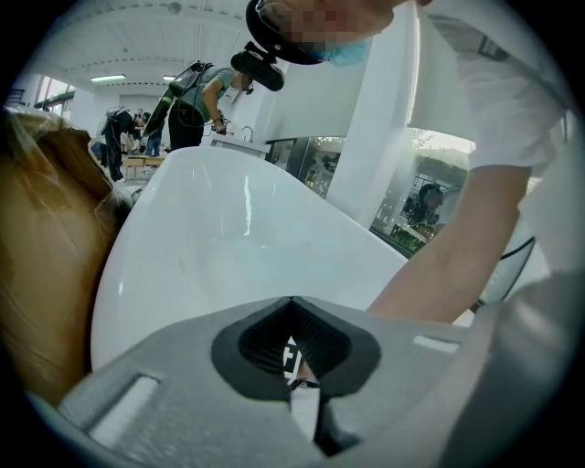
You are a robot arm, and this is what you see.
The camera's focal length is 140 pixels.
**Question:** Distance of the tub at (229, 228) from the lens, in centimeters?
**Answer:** 82.4 centimeters

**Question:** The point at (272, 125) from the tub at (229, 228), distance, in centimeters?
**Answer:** 138.5 centimeters

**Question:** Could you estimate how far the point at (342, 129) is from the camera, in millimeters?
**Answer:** 708 millimeters

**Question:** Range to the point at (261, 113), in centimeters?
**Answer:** 146.8 centimeters

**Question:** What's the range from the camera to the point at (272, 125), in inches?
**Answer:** 55.2 inches

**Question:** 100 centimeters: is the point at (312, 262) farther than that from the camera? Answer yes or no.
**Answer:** No

